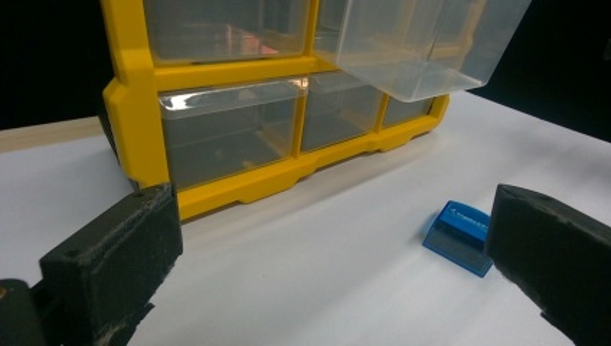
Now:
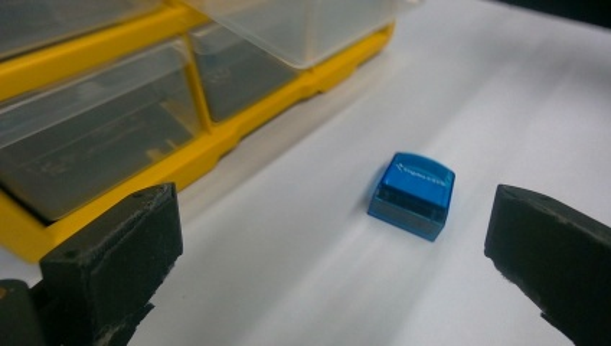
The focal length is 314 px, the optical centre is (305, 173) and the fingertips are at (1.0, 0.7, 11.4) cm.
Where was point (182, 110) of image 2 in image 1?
[275, 138]
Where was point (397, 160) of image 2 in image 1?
[450, 206]
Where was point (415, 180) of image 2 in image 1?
[467, 223]
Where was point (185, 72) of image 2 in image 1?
[297, 103]
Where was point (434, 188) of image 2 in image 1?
[484, 232]
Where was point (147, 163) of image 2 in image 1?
[241, 169]
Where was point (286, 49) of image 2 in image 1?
[394, 91]
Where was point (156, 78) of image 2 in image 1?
[284, 99]
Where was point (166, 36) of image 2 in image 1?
[296, 74]
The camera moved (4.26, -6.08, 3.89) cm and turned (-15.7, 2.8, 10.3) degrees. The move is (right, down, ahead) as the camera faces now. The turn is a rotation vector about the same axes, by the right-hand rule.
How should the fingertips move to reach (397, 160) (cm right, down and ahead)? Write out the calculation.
In image 1: (450, 206)
Lens distortion: small
Corrected for the turn = (450, 206) rotated by (15.7, -2.8, -10.3) degrees = (430, 95)
Disparity in y = 95 − 160 = -65 px
Pixels from centre = 95 − 173 = -78 px
Depth = (focal length × move down − pixels from centre × move ahead) / disparity = (314 × (-6.08) − (-78) × 3.89) / (-65) = (-1909.12 − (-303.42)) / (-65) = -1605.7 / (-65) = 24.7 cm
Right of the camera = (x − centre x) × depth / focal length = (397 − 305) × 24.7 / 314 = 7.2 cm
Down from the camera = (y − centre y) × depth / focal length = (160 − 173) × 24.7 / 314 = -1.0 cm
From the fingertips = (right, down, depth) − fingertips = (7.2, -1.0, 24.7) − (1.0, 0.7, 11.4) = (6.2, -1.7, 13.3) cm
Between the fingers? no
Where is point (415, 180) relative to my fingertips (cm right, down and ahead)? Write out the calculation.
In image 1: (467, 223)
Lens distortion: small
Corrected for the turn = (467, 223) rotated by (15.7, -2.8, -10.3) degrees = (448, 109)
Disparity in y = 109 − 180 = -71 px
Pixels from centre = 109 − 173 = -64 px
Depth = (focal length × move down − pixels from centre × move ahead) / disparity = (314 × (-6.08) − (-64) × 3.89) / (-71) = (-1909.12 − (-248.96)) / (-71) = -1660.16 / (-71) = 23.4 cm
Right of the camera = (x − centre x) × depth / focal length = (415 − 305) × 23.4 / 314 = 8.2 cm
Down from the camera = (y − centre y) × depth / focal length = (180 − 173) × 23.4 / 314 = 0.5 cm
From the fingertips = (right, down, depth) − fingertips = (8.2, 0.5, 23.4) − (1.0, 0.7, 11.4) = (7.2, -0.2, 12.0) cm
Between the fingers? no
